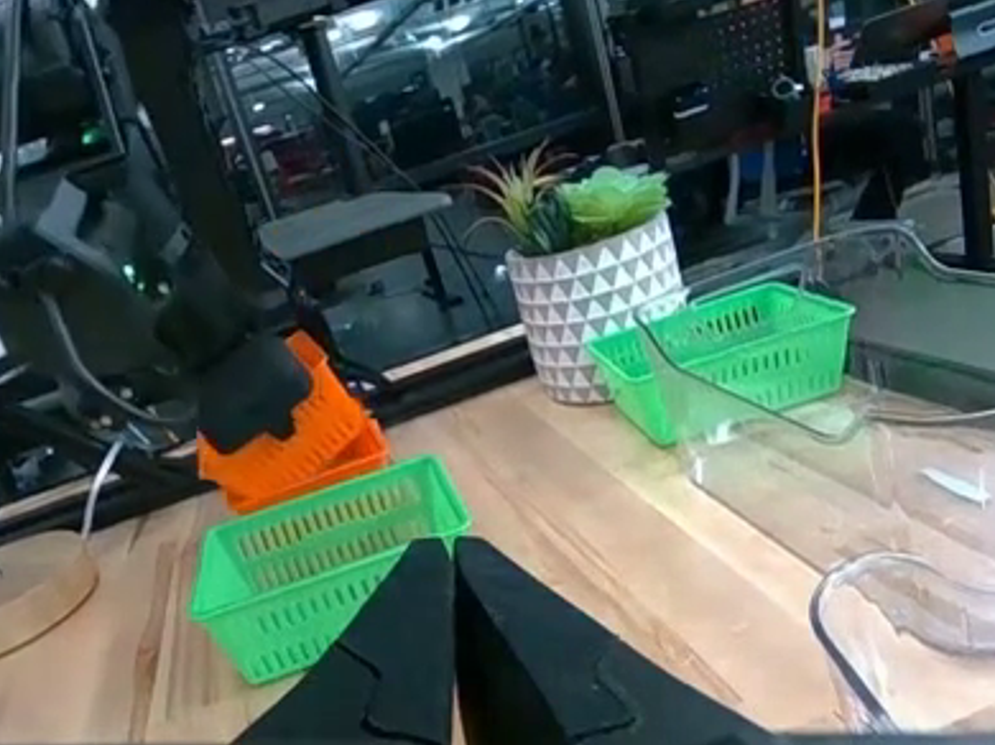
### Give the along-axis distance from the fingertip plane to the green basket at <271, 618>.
26.6 cm.

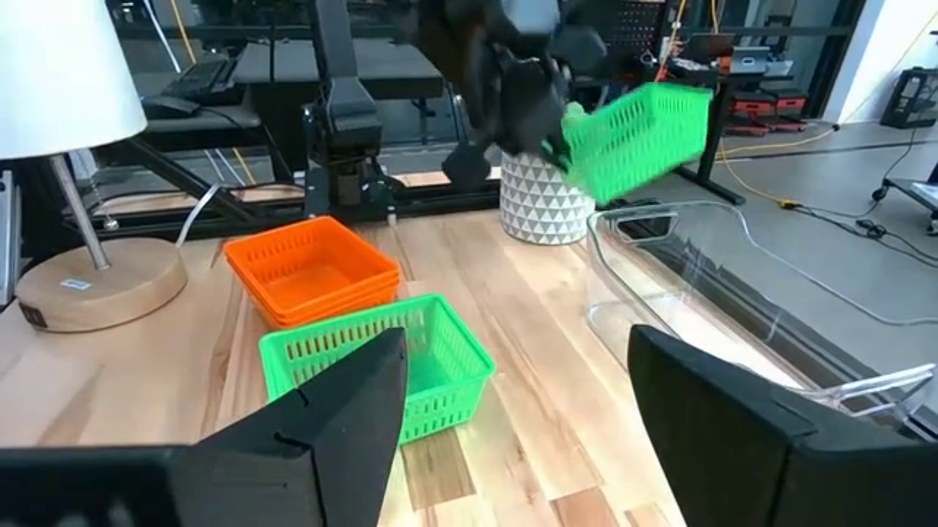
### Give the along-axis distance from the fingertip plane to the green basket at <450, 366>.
25.3 cm.

